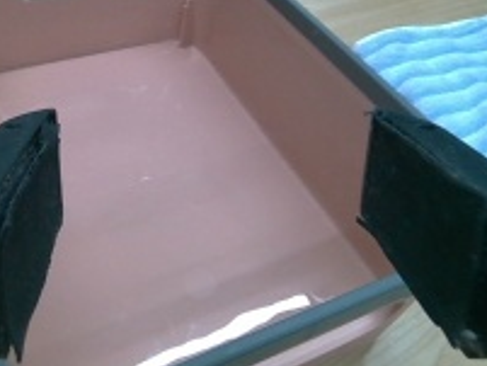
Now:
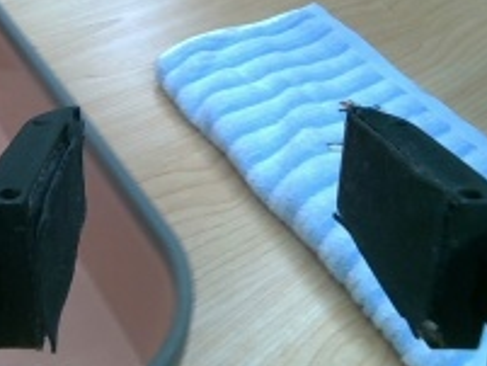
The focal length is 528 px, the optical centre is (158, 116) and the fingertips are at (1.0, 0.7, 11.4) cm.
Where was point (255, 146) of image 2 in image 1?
[453, 125]
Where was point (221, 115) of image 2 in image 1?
[420, 96]
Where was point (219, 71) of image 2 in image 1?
[411, 61]
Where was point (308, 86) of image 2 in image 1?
out of view
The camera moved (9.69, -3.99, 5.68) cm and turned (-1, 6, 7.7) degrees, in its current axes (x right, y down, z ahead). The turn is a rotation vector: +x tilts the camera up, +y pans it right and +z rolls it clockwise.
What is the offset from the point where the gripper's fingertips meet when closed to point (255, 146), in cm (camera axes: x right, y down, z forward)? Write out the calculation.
Same point in image 1: (453, 125)
Lens distortion: small
Without the rotation = (453, 125) rotated by (1, -6, -7.7) degrees = (383, 82)
Disparity in x = 383 - 255 = 128 px
Pixels from centre = 383 - 158 = 225 px
Depth = (focal length * move right - pixels from centre * move ahead) / disparity = (528 * 9.69 - 225 * 5.68) / 128 = (5116.32 - 1278) / 128 = 3838.32 / 128 = 30.0 cm
Right of the camera = (x - centre x) * depth / focal length = (255 - 158) * 30.0 / 528 = 5.5 cm
Down from the camera = (y - centre y) * depth / focal length = (146 - 116) * 30.0 / 528 = 1.7 cm
Offset = (right, down, depth) - fingertips = (5.5, 1.7, 30.0) - (1.0, 0.7, 11.4) = (4.5, 1.0, 18.6) cm
Would the fingertips close on that exact spot? no
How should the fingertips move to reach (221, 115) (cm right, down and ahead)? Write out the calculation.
Same point in image 1: (420, 96)
Lens distortion: small
Without the rotation = (420, 96) rotated by (1, -6, -7.7) degrees = (349, 58)
Disparity in x = 349 - 221 = 128 px
Pixels from centre = 349 - 158 = 191 px
Depth = (focal length * move right - pixels from centre * move ahead) / disparity = (528 * 9.69 - 191 * 5.68) / 128 = (5116.32 - 1084.88) / 128 = 4031.44 / 128 = 31.5 cm
Right of the camera = (x - centre x) * depth / focal length = (221 - 158) * 31.5 / 528 = 3.8 cm
Down from the camera = (y - centre y) * depth / focal length = (115 - 116) * 31.5 / 528 = -0.1 cm
Offset = (right, down, depth) - fingertips = (3.8, -0.1, 31.5) - (1.0, 0.7, 11.4) = (2.8, -0.8, 20.1) cm
Would the fingertips close on that exact spot? no
